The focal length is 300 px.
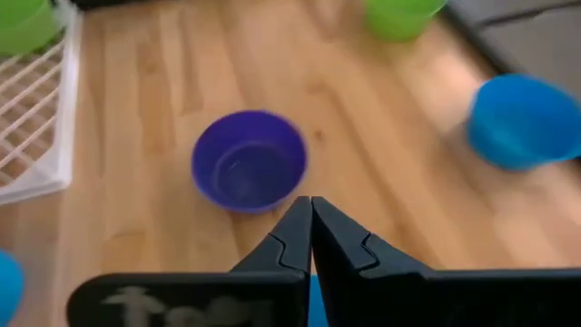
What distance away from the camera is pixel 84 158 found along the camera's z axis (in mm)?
354

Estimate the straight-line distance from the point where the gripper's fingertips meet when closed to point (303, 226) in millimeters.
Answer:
30

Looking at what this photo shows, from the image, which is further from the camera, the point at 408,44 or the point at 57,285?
the point at 408,44

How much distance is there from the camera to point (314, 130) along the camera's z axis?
372 millimetres

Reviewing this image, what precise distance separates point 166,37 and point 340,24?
0.913ft

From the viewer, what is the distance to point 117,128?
37.6 centimetres

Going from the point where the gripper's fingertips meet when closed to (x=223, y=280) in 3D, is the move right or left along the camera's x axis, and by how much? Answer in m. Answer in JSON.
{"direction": "left", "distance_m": 0.018}

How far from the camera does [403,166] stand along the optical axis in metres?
0.344

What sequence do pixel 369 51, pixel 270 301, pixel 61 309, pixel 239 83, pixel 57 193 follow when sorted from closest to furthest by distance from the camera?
pixel 270 301 → pixel 61 309 → pixel 57 193 → pixel 239 83 → pixel 369 51

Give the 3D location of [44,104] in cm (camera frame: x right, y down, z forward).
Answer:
(-31.9, -7.5, 38.5)

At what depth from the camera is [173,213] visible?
0.318 meters

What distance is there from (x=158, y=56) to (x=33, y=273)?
31.4 centimetres

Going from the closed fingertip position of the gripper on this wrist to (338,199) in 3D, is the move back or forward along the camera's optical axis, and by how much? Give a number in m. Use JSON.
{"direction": "forward", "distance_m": 0.215}

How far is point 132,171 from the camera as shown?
34.4cm

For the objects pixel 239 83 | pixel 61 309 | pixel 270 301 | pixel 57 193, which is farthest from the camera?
pixel 239 83

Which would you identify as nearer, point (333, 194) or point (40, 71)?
point (333, 194)

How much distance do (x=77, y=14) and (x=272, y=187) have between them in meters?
0.456

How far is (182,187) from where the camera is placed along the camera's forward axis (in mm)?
333

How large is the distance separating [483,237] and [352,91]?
0.758ft

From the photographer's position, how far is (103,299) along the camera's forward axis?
3.4 cm

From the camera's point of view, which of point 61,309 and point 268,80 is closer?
point 61,309

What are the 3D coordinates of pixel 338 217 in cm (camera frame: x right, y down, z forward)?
(1.4, 1.6, 8.6)

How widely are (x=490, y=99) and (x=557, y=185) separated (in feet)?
0.398

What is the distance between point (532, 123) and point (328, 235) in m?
0.415

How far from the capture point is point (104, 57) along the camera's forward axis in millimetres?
443

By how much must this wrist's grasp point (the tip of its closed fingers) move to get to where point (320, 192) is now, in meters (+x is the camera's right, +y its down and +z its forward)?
(0.024, 0.015, 0.220)

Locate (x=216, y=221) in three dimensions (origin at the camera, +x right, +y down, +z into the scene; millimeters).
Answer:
(-76, 62, 314)
